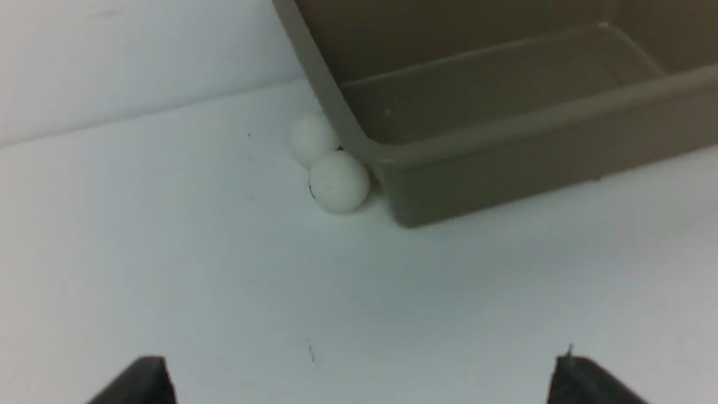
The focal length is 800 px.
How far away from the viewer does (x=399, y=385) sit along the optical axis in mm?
424

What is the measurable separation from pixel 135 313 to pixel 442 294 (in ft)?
0.590

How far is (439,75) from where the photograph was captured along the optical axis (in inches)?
24.49

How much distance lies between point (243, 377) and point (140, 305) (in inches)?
3.35

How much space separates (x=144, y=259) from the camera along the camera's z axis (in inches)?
19.68

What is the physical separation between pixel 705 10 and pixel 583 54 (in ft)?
0.334

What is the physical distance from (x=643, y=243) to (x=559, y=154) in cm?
7.6

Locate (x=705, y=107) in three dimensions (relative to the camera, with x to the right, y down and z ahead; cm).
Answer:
(20.6, -5.6, 48.9)

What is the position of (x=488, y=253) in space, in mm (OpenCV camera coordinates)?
(78, 31, 490)

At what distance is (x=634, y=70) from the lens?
2.019ft

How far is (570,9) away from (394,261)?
0.931 feet

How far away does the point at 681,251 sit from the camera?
19.06 inches

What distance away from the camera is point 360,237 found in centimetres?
50.5

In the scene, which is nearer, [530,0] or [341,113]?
[341,113]

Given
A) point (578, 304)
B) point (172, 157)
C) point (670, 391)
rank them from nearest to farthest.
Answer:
point (670, 391) → point (578, 304) → point (172, 157)

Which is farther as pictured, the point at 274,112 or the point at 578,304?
the point at 274,112

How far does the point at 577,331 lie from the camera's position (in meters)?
0.444

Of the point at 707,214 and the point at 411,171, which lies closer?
the point at 411,171

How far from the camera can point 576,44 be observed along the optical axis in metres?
0.646

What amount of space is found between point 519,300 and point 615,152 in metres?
0.117

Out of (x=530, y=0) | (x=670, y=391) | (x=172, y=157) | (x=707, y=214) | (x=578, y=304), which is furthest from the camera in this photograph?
(x=530, y=0)

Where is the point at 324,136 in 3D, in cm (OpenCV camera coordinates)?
(-2.2, -4.3, 52.3)

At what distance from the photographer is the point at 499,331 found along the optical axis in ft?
1.466
